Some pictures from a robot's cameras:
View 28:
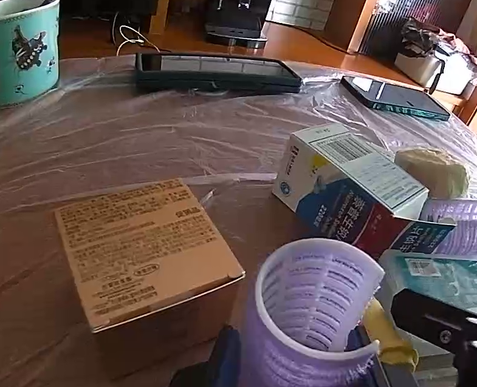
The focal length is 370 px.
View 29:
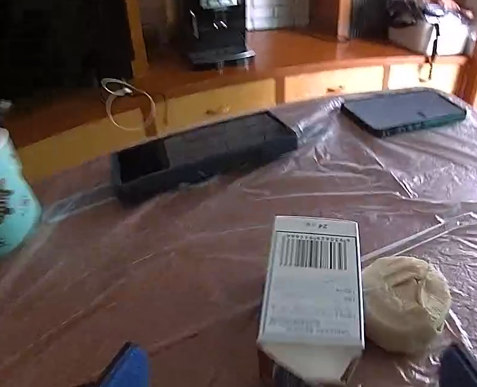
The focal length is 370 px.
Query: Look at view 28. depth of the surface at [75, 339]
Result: Roughly 142 mm
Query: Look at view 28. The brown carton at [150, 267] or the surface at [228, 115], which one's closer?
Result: The brown carton at [150, 267]
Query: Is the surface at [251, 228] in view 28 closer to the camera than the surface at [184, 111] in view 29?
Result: Yep
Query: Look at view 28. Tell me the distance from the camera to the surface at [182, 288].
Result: Roughly 119 mm
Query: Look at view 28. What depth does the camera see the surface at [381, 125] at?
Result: Roughly 356 mm
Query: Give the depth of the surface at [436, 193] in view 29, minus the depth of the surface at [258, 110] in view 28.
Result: -48 mm
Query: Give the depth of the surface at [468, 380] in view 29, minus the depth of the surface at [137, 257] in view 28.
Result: -54 mm
